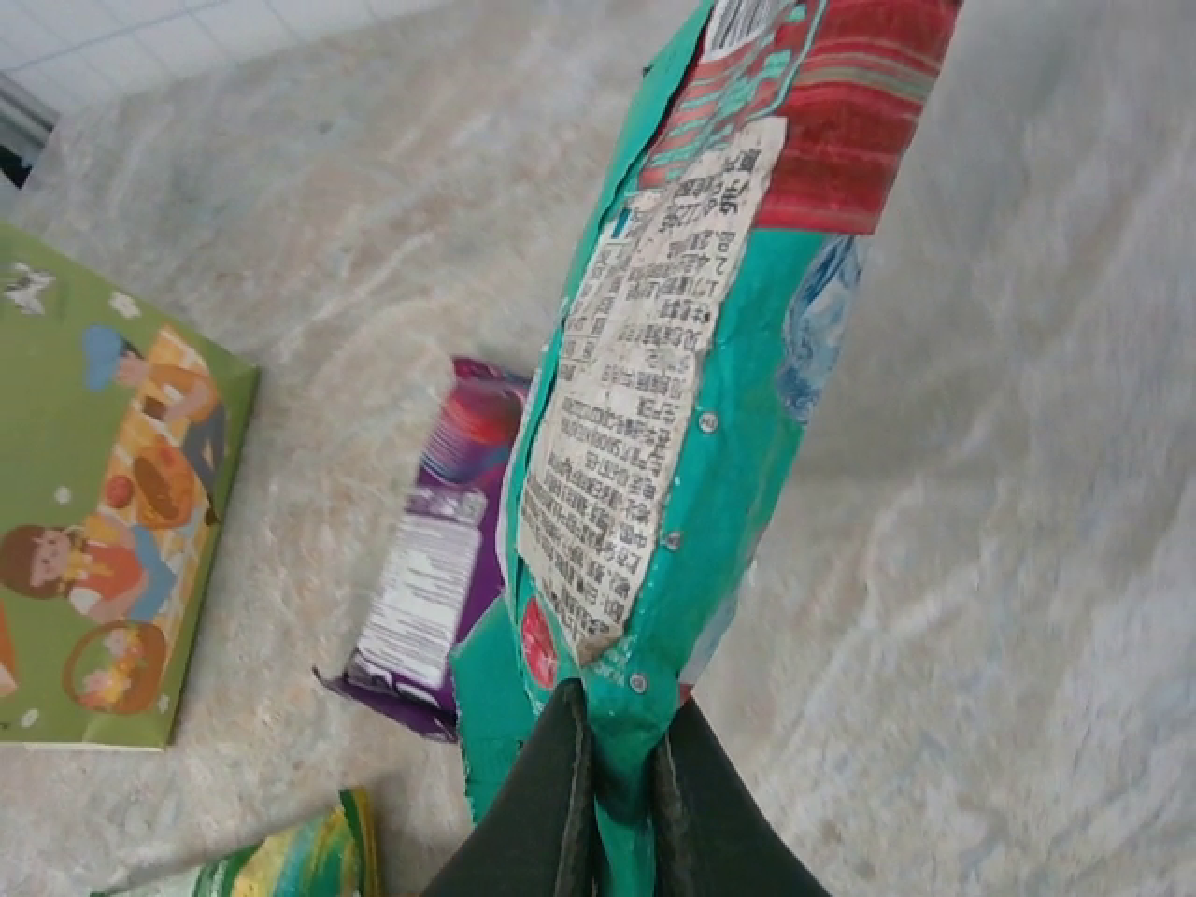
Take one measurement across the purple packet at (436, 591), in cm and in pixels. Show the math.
Physical size ≈ 14.6 cm
Opposite edges: (384, 714), (526, 380)
Apparent size = √((526 - 384)² + (714 - 380)²) = 363 px
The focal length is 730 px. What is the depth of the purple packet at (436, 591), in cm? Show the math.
Depth = focal length · physical size / apparent size = 730 · 14.6 / 363 = 29.4 cm
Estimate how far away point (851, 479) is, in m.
0.267
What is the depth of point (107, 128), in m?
0.633
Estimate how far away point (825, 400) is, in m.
0.282
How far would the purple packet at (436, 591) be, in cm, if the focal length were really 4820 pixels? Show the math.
Depth = focal length · physical size / apparent size = 4820 · 14.6 / 363 = 193.9 cm
